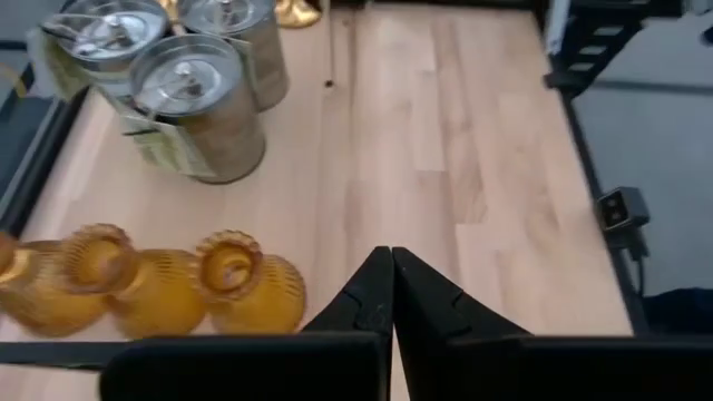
I need to know: is point [413, 198] nearer the camera than point [518, 49] is?
Answer: Yep.
Where along the depth axis is point [544, 323], counting from the camera?
Answer: Point [544, 323] sits about 41.6 centimetres away.
the depth at point [48, 89]?
Answer: 26.3 centimetres.
Find the real distance, not the image one, between point [497, 185] and point [125, 223].
Answer: Somewhere around 43.4 centimetres.
Point [144, 191] and point [497, 185]: which one is nearer to the camera?
Answer: Point [144, 191] is closer.
Tell me how far into the scene point [125, 223] sits, measured from the camera.
Answer: Looks like 28.8 centimetres.
Distance from point [413, 198] to point [48, 89]?
Answer: Roughly 37.9 centimetres in a straight line.
